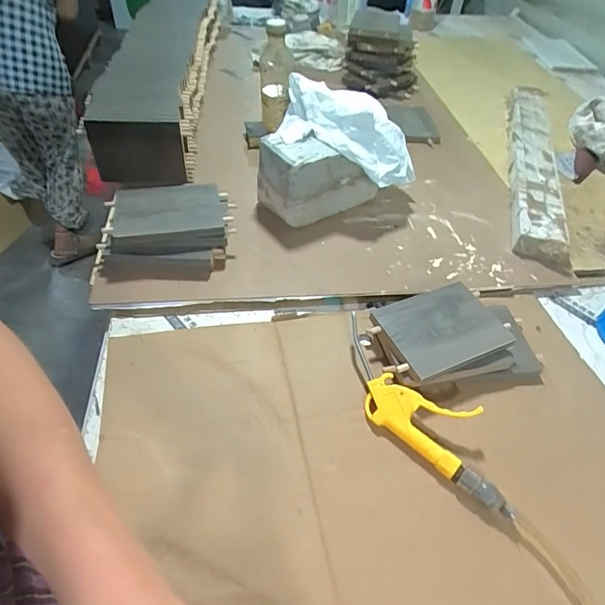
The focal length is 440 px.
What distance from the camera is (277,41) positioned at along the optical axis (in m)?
0.860

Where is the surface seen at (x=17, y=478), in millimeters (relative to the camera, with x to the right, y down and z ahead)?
(-155, 96, 242)

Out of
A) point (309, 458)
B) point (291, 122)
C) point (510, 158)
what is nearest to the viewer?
point (309, 458)

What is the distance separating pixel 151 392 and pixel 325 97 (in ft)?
1.778

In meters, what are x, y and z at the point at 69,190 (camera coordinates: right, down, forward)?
(-0.949, -0.457, 1.812)

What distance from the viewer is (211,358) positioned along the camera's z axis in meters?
0.585

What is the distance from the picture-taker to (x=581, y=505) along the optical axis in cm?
48.8

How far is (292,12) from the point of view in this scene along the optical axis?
1.297m

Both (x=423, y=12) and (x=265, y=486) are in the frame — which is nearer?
(x=265, y=486)

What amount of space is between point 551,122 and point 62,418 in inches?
46.50

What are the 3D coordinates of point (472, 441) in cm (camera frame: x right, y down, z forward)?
(20.2, 16.4, 52.6)

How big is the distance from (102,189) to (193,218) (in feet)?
6.218

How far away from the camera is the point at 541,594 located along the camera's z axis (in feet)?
1.394

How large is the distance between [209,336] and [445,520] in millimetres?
364

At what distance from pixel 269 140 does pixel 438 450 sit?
0.510m

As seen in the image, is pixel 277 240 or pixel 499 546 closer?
pixel 499 546

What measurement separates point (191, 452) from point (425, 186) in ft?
2.212

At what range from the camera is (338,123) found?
2.324 ft

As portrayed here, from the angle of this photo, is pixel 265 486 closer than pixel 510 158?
Yes

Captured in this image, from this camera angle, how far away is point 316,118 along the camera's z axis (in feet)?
2.365

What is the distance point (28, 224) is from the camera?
2036mm

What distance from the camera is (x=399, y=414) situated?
51.9 centimetres

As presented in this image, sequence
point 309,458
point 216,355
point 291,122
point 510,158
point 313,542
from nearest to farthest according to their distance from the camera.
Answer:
point 313,542 → point 309,458 → point 216,355 → point 291,122 → point 510,158
